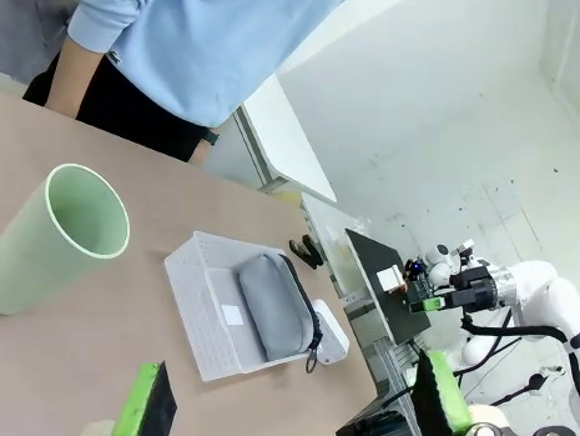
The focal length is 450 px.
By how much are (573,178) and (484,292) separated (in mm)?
2686

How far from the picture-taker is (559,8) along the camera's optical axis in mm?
2504

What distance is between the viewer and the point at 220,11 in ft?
2.243

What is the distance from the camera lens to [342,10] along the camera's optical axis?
208.3cm

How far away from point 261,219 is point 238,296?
30.0cm

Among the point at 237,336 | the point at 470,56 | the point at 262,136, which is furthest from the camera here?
the point at 470,56

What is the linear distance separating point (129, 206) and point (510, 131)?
3266 mm

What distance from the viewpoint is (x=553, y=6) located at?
101.47 inches

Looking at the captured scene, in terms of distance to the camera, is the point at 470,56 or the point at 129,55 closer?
the point at 129,55

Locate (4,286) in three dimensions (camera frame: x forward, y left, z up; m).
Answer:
(0.346, 0.255, -0.061)

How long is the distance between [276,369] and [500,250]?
274.5cm

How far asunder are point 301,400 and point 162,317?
0.354 m

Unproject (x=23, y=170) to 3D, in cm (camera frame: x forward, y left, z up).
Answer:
(48.7, 32.7, 6.0)

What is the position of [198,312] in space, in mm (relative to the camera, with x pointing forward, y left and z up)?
(612, 126, -132)

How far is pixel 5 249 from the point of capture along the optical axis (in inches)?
12.97

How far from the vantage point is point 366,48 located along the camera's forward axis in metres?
2.251

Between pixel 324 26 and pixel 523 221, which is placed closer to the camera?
pixel 324 26

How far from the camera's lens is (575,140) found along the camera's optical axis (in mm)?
2928

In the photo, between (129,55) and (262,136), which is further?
(262,136)

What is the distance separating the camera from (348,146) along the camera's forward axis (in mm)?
3208

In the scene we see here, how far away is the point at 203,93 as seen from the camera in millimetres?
786

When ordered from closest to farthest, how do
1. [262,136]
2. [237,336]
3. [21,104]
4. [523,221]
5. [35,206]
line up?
[35,206] < [21,104] < [237,336] < [262,136] < [523,221]

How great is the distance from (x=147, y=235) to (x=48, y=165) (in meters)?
0.188
